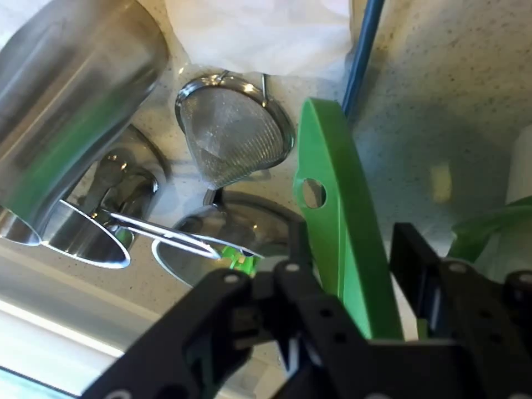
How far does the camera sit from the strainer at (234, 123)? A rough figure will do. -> 29 centimetres
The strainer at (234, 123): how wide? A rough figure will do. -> 7 centimetres
